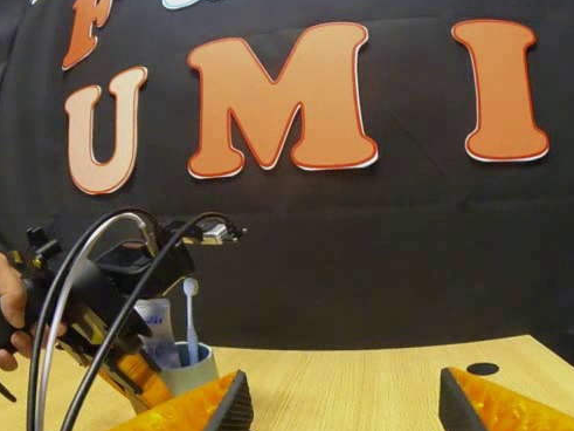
- the surface at (340, 196) camera distance: 643 mm
- which farther the surface at (205, 73) vs the surface at (510, 300): the surface at (205, 73)
- depth of the surface at (201, 142): 710 mm
